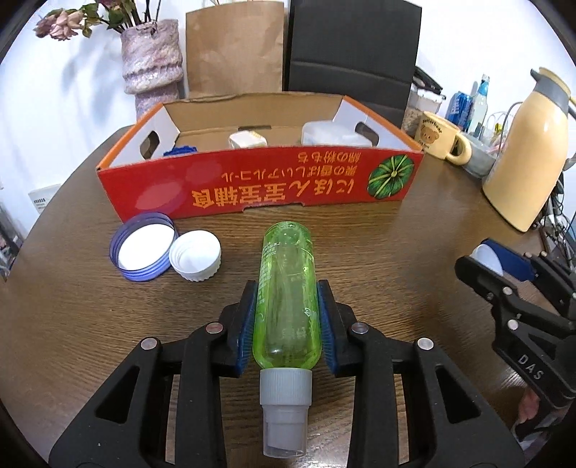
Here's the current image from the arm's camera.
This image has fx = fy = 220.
### Q: distance between the green bottle near (288,288) and the spot at pixel (324,400), in mm? No need to be exact. Answer in JSON.
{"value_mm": 78}

### Which one's nearer, the worktop near (414,252) or the green bottle near (288,288)? Answer in JSON.
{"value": "green bottle"}

### Quick one: depth of the red box near (252,187), in mm? No need to be exact. Answer in JSON.
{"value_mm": 188}

### what is distance of the spot at pixel (424,117) to the camera
Answer in mm. No need to be exact. Answer in JSON.
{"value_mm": 355}

### What distance is the spot at pixel (183,289) from the camera at, in mm? No need to be exact. Answer in JSON.
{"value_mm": 148}

### What margin of depth does the spot at pixel (450,152) have over the spot at pixel (271,256), in mm? No need to be exact. Answer in JSON.
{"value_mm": 241}

### So is the spot at pixel (324,400) further from the camera than 200 mm, would you say? Answer in JSON.
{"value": false}

